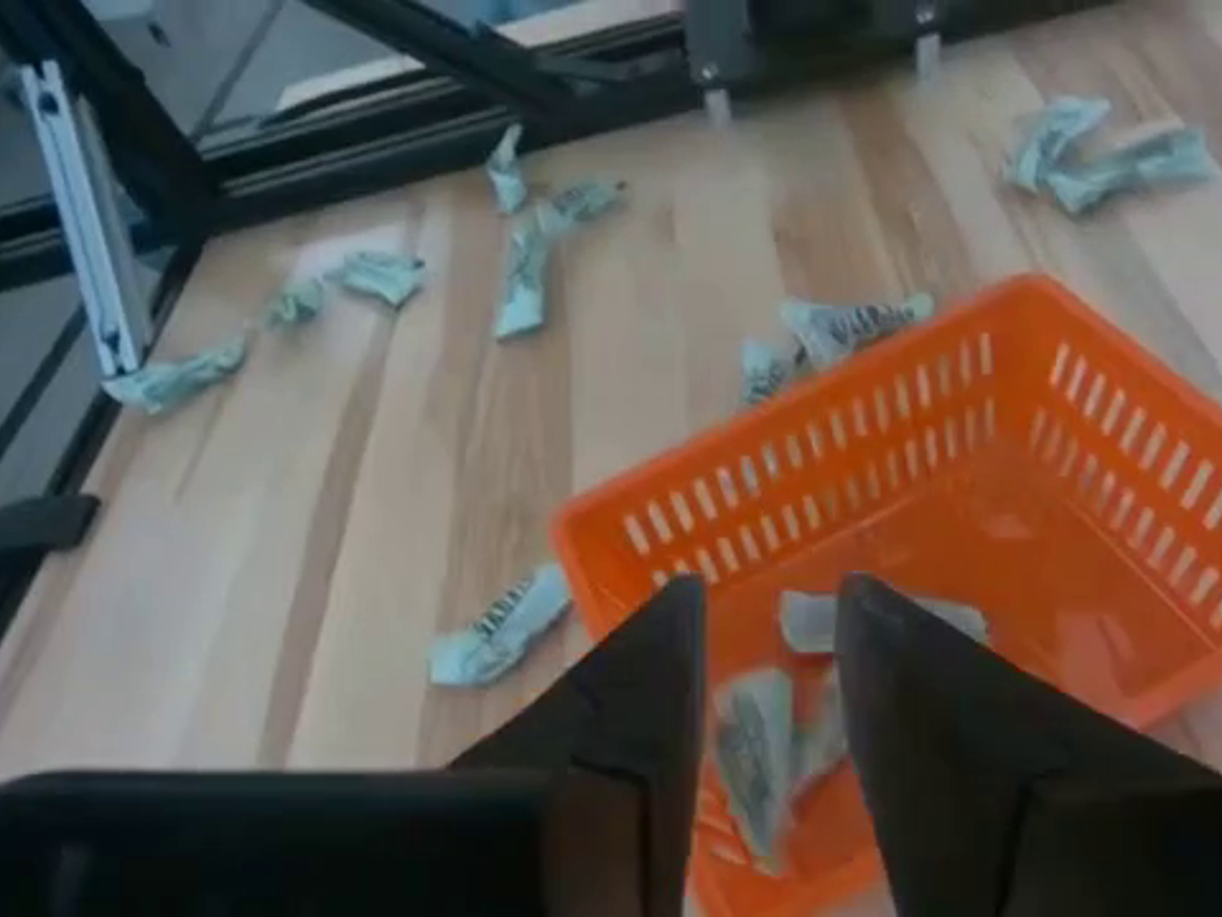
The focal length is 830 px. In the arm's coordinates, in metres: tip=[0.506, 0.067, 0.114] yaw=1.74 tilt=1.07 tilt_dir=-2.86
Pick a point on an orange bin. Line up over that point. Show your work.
Orange bin: at (1004, 467)
Going straight down, the gripper lands at: (845, 857)
Error right in the image ≈ 0.061 m
Error up in the image ≈ 0.107 m
Image right, in the arm's axes = (cos(yaw), sin(yaw)) = (cos(1.74), sin(1.74)) = (-0.168, 0.986)
Image up, in the arm's axes = (-sin(yaw), cos(yaw)) = (-0.986, -0.168)
Move = error right × image right + error up × image up = 0.061 × (-0.168, 0.986) + 0.107 × (-0.986, -0.168) = (-0.116, 0.042) m
Target = tip + move = (0.506, 0.067) + (-0.116, 0.042) = (0.390, 0.109) m
Distance to move = √((-0.116)² + 0.042²) = 0.123 m
Lined up to begin with (within 0.02 m)? 0.123 ≥ 0.02, so no
